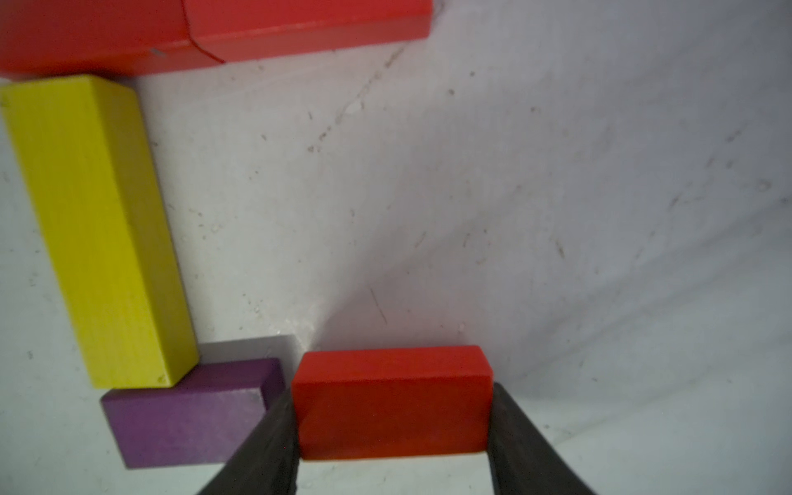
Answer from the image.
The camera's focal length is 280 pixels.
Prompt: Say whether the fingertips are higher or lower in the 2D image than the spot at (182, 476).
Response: higher

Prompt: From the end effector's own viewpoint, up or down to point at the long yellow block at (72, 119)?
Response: up

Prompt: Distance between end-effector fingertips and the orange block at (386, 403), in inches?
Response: 0.5 in

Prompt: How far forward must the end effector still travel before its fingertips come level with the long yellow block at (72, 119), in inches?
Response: 0.8 in

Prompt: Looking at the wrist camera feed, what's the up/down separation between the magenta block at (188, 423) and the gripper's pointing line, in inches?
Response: 0.3 in down

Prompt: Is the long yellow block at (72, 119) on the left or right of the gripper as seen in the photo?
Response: left

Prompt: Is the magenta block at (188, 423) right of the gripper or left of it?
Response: left

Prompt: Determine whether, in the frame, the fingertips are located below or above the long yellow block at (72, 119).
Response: below

